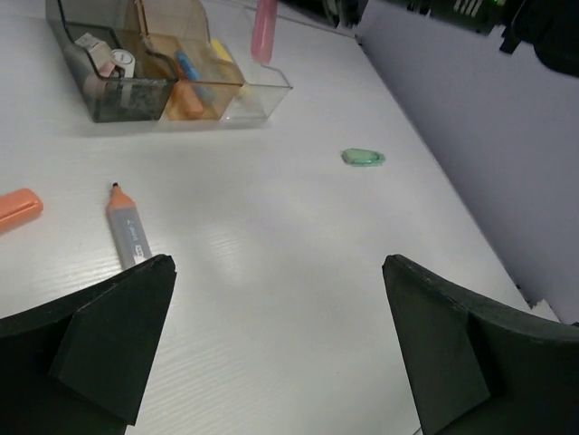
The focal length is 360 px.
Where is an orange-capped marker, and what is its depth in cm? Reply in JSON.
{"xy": [21, 206], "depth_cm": 26.9}
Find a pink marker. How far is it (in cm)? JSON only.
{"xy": [264, 26], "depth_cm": 29.1}
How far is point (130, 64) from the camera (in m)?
0.379
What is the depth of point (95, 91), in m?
0.326
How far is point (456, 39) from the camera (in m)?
0.736
